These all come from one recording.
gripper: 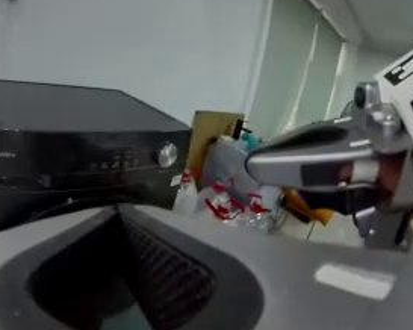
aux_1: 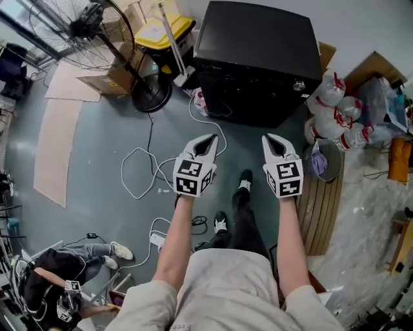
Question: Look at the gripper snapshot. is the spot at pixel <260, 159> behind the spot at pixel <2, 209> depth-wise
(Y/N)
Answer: N

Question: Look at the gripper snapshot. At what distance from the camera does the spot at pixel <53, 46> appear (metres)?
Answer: approx. 0.79 m

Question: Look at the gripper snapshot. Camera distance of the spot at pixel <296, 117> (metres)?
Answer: approx. 3.74 m

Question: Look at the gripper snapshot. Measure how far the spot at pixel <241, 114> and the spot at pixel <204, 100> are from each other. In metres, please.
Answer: approx. 0.48 m

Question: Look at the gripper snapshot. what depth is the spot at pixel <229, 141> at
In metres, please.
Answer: approx. 1.88 m

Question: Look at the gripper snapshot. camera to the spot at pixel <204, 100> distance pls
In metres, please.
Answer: approx. 1.72 m

